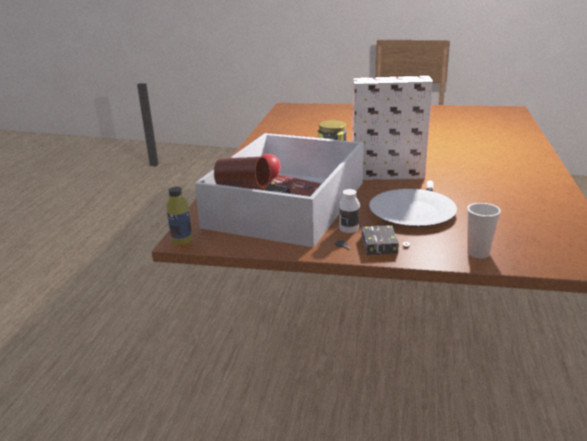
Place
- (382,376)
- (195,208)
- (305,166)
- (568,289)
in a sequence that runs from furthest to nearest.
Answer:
(382,376) → (305,166) → (195,208) → (568,289)

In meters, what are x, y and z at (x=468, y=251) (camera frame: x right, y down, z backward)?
(0.380, 0.067, -1.221)

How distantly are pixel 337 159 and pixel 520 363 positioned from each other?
106.1 cm

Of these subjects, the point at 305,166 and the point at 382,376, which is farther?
the point at 382,376

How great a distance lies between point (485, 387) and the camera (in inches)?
75.65

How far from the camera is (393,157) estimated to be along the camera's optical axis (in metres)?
1.59

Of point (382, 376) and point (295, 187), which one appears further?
point (382, 376)

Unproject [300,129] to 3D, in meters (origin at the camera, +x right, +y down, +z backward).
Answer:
(0.024, -0.341, -2.090)

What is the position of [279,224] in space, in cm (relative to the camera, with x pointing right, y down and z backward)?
(-3.1, 0.9, -128.5)

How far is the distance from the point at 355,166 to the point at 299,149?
0.662 feet

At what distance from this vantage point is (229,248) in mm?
1287

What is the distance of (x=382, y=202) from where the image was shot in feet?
4.77

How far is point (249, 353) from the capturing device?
212.2cm

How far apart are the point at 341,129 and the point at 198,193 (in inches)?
19.92

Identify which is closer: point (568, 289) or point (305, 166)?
point (568, 289)

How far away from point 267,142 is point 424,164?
45.9cm

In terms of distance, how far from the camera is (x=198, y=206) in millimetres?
1355

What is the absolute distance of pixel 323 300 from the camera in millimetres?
2416

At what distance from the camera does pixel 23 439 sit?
70.05 inches

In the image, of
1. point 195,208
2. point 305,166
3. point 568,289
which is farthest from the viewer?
point 305,166

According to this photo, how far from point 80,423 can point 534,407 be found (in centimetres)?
148.1

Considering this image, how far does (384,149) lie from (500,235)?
43.1 cm

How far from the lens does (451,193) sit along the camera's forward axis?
1515 mm
